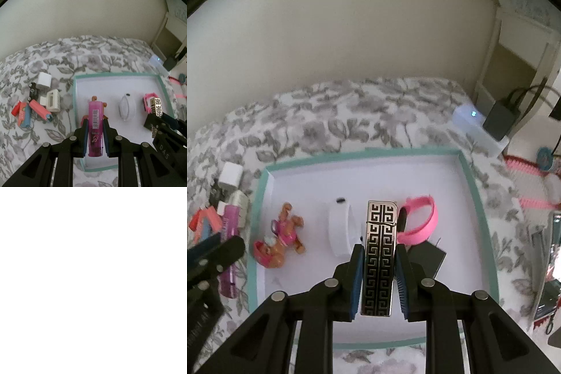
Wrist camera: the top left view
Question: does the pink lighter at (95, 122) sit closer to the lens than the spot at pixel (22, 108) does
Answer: yes

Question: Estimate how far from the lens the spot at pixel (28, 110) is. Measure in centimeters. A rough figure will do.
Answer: The spot at pixel (28, 110) lies at roughly 19 cm from the camera.

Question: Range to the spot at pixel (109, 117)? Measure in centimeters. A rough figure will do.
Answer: The spot at pixel (109, 117) is at a depth of 21 cm.

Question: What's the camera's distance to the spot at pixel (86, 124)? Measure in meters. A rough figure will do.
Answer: The distance from the camera to the spot at pixel (86, 124) is 0.10 m.

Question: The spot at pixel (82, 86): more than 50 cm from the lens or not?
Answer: no

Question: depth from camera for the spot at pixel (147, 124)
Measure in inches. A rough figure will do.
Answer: From the viewpoint of this photo, the spot at pixel (147, 124) is 8 in away.

